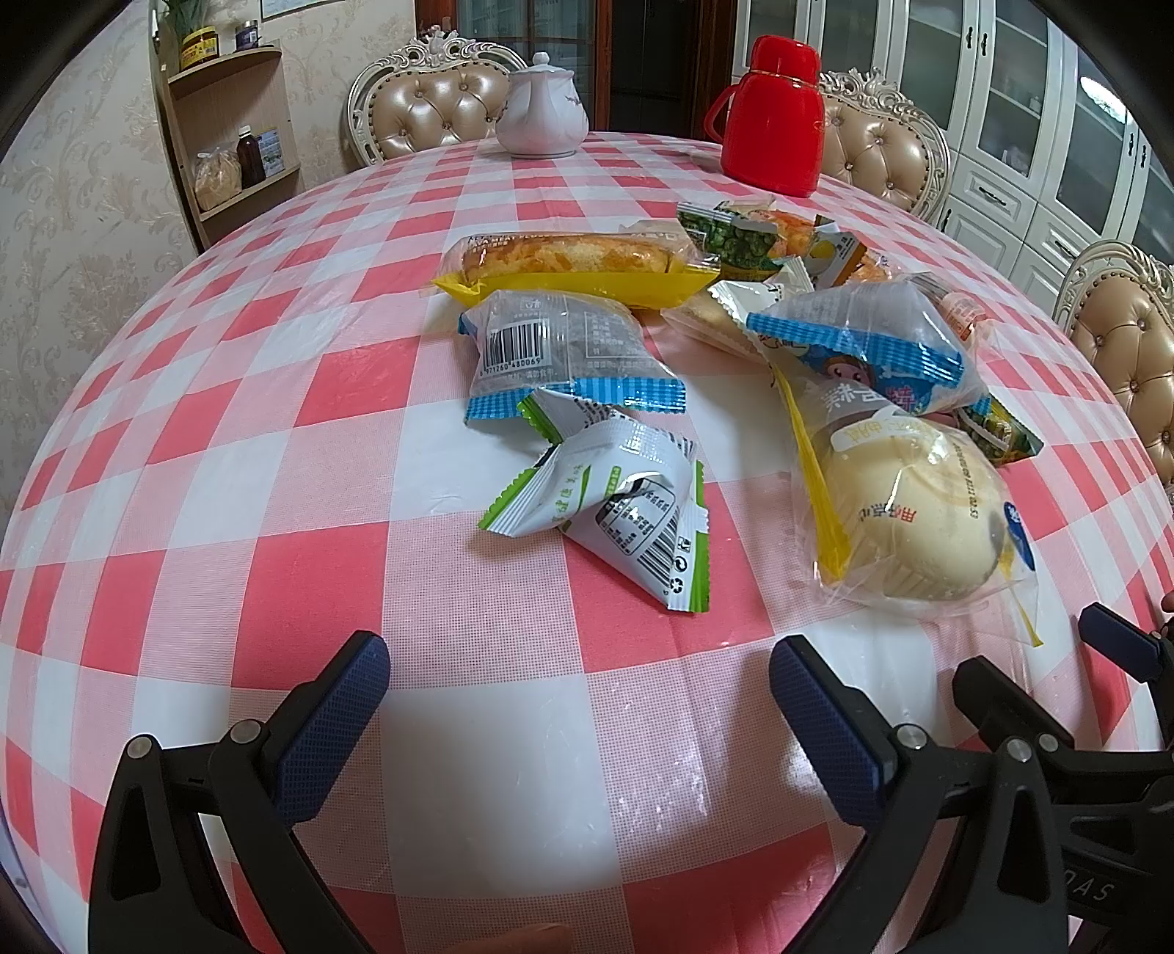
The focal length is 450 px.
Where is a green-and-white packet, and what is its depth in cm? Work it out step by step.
Position in the image: (617, 481)
Edge pixels: (594, 552), (647, 426)
Size in the image = √((647 - 594)² + (552 - 426)²) = 137 px
Physical size ≈ 3.7 cm
Depth = focal length · physical size / size in the image = 450 · 3.7 / 137 = 12.2 cm
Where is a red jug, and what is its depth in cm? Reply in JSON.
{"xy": [772, 147], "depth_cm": 37.8}
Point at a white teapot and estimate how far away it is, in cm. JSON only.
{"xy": [544, 120], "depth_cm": 40.6}
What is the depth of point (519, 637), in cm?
11.7
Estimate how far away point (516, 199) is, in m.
0.346
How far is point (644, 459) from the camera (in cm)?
11.5
